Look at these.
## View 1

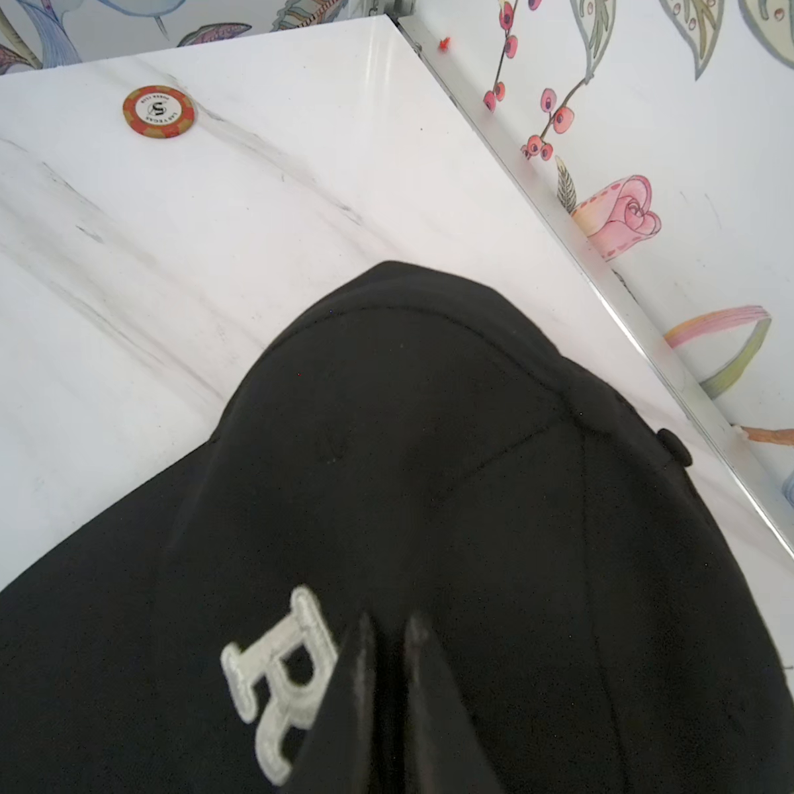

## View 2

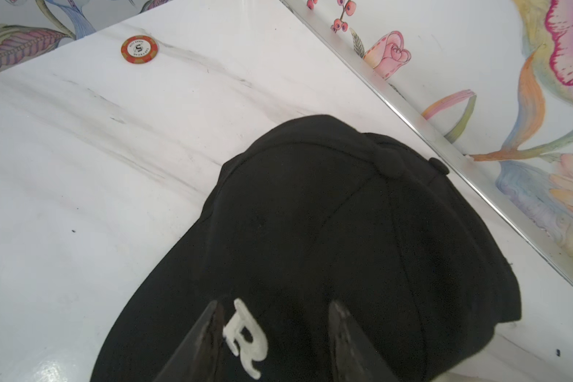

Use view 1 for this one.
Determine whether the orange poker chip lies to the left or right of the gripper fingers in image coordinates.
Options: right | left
left
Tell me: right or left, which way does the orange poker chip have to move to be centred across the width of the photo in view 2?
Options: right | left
right
